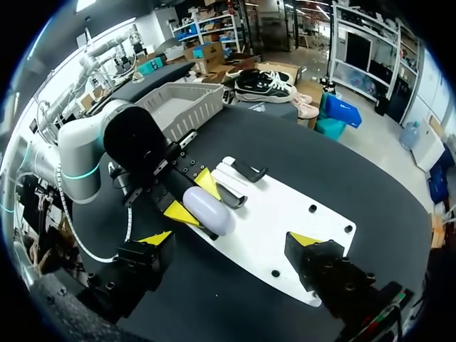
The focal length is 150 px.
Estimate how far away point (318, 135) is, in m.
0.323
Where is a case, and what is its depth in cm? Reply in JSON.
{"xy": [207, 211], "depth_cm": 11.4}
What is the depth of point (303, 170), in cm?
27.8
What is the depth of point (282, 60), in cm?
267.4
